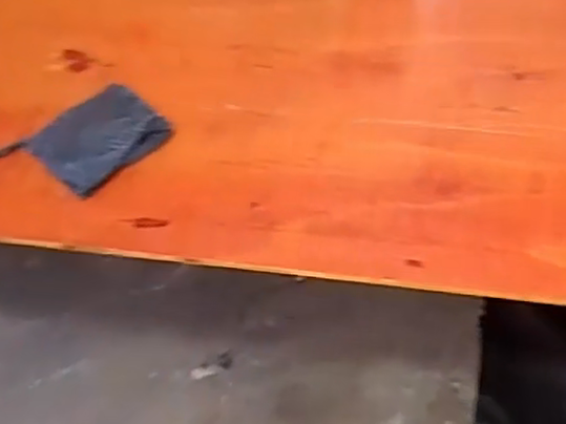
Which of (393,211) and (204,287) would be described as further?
(204,287)

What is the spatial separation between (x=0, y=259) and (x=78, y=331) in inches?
9.35

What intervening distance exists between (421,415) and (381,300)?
223 millimetres

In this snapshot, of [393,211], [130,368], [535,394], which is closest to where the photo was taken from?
[393,211]

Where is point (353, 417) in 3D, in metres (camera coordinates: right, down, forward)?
(0.140, 0.380, 1.321)

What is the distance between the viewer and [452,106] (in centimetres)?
83.2

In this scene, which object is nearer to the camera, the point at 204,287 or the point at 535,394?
the point at 535,394

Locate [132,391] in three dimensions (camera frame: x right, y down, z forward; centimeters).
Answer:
(-26.9, 33.4, 141.3)

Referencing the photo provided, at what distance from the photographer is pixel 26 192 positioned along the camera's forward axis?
0.854 metres

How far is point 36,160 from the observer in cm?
87.0

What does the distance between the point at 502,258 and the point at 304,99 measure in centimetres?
32.4

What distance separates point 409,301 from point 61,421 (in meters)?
0.676

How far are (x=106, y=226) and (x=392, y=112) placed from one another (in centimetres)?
35.6

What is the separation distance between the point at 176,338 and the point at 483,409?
657 millimetres

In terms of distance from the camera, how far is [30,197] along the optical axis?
0.849 m

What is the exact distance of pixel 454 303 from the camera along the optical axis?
51.65 inches

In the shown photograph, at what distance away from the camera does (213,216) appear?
0.816 meters

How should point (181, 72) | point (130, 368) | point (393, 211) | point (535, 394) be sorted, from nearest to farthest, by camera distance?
point (393, 211), point (181, 72), point (535, 394), point (130, 368)

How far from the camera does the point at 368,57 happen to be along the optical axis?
2.908 ft

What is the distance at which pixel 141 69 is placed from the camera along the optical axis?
0.934 meters

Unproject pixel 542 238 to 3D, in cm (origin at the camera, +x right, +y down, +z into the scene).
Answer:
(29.5, 3.1, 74.2)

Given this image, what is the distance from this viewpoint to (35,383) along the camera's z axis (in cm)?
142.1
